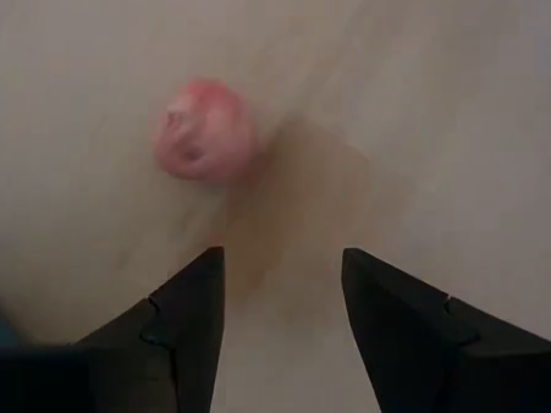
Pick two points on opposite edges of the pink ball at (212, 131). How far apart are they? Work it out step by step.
Actual size ≈ 2.7 cm
Opposite edges: (158, 131), (255, 131)
Apparent size = 255 - 158 = 97 px
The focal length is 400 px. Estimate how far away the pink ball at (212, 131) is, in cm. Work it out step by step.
Depth = focal length · actual size / apparent size = 400 · 2.7 / 97 = 11.1 cm
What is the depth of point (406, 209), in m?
0.12
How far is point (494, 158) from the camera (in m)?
0.12
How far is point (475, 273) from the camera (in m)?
0.12
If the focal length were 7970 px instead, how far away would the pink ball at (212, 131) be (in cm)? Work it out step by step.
Depth = focal length · actual size / apparent size = 7970 · 2.7 / 97 = 221.8 cm
